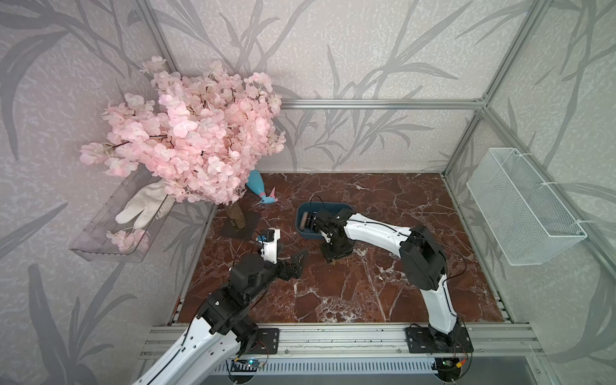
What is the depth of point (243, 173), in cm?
70.2
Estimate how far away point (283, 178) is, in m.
1.213
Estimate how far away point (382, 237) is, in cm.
57.5
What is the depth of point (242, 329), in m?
0.655
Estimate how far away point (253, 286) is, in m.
0.550
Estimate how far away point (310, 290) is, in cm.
85.8
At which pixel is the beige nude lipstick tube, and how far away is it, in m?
(302, 226), 1.010 m
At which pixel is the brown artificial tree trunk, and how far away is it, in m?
(234, 212), 0.921 m
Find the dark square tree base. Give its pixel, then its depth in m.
(228, 229), 1.008 m
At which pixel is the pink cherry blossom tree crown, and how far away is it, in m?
(199, 149), 0.599 m
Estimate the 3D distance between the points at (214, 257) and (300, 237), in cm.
34.8
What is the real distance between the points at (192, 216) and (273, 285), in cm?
47.3
